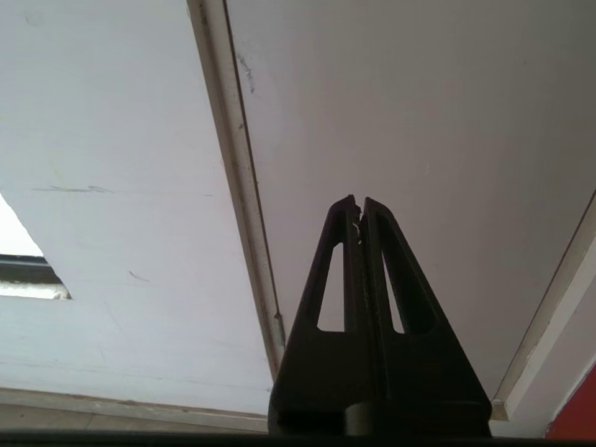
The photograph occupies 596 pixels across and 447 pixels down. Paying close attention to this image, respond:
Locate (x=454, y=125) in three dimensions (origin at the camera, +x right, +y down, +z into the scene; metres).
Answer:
(0.210, -0.133, 0.536)

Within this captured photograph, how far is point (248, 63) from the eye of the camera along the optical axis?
0.531 metres

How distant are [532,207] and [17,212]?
34.08 inches

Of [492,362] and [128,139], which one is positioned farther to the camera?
[492,362]

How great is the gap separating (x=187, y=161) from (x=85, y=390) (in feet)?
3.121

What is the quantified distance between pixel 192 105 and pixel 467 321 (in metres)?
0.641

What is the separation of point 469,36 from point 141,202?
1.765 feet

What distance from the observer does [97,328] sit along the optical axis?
3.172ft

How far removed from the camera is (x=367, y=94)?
530mm

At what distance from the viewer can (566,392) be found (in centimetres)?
82.4

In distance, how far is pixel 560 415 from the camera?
86.9 centimetres

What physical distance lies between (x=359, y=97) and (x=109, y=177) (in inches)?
16.08

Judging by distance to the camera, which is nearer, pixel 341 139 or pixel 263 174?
pixel 341 139

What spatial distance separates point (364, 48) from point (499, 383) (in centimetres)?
82.7

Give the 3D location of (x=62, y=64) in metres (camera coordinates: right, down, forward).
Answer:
(-0.305, -0.206, 0.546)

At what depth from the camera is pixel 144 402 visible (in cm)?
120.0

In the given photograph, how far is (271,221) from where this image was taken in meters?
0.703

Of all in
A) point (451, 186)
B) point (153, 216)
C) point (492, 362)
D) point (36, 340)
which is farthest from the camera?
point (36, 340)

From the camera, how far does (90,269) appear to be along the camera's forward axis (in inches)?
32.48

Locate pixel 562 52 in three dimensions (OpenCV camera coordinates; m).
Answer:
(0.309, -0.200, 0.458)

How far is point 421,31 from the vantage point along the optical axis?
47.1 centimetres

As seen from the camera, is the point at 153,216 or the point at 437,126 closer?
the point at 437,126

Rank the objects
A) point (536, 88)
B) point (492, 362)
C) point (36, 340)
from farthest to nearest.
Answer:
point (36, 340) → point (492, 362) → point (536, 88)
